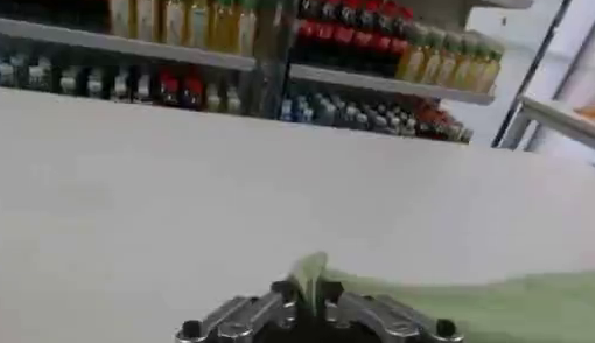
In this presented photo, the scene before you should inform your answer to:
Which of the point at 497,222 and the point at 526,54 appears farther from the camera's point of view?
the point at 526,54

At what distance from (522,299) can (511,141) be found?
1322mm

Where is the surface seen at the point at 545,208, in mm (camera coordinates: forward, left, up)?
(552, -350, -52)

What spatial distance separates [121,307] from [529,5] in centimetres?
171.6

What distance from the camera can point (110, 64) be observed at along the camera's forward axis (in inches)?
52.30

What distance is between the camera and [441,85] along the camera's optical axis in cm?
151.2

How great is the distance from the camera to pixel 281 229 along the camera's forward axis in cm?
35.2

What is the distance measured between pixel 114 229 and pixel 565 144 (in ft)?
10.043

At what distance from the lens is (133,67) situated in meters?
1.349

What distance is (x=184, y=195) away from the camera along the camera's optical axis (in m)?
0.363

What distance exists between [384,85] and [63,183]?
124.4cm

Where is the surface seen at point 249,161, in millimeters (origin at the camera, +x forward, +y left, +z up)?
(458, 58, 11)

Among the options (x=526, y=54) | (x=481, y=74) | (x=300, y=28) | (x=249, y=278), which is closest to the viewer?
(x=249, y=278)

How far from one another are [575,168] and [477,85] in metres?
0.871

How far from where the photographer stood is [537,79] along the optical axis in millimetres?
2472

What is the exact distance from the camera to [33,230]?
27.4 cm

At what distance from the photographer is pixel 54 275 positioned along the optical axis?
243 mm

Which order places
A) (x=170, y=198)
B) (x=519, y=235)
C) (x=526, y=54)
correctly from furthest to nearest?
(x=526, y=54) → (x=519, y=235) → (x=170, y=198)

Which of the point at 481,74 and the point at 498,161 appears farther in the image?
the point at 481,74

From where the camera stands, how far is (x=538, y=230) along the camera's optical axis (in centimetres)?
48.2

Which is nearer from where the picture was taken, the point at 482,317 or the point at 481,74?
the point at 482,317

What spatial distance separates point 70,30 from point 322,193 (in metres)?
0.977

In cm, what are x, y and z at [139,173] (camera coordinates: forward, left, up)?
(37.7, 15.8, -0.2)
